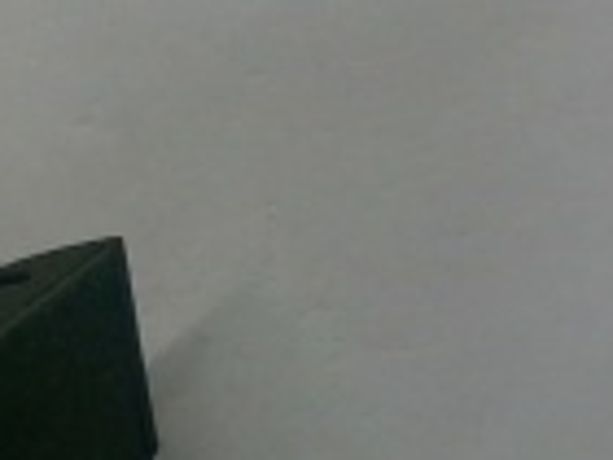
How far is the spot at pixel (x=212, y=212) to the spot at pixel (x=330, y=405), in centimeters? The distance is about 2.8 cm.
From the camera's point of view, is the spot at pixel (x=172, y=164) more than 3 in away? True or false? True
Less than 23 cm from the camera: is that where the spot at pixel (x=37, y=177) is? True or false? True
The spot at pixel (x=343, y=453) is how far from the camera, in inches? Looks like 3.8 in.
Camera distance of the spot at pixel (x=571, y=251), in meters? 0.103 m from the camera.
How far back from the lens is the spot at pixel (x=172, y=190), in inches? Looks like 4.6 in.
